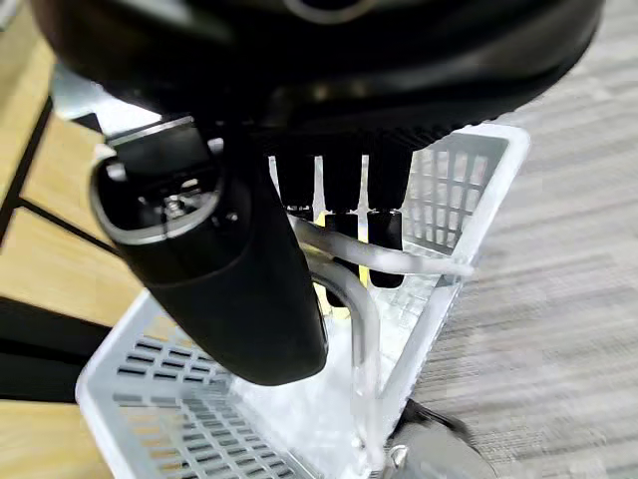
Relative to the camera, point (441, 404) is deeper than point (305, 266) by 0.470 m.
Relative to the camera, point (625, 244) is deeper than point (501, 149) by 0.341 m.
Relative to the camera, point (542, 335) is deeper than point (130, 97) by 0.504 m.
Relative to the camera, point (574, 189) sits at a depth of 0.663 m.
A string stretched from point (574, 189) to point (501, 149) would measure 0.595 m.
The segment joining point (441, 404) and point (542, 335) has a length of 0.228 m.
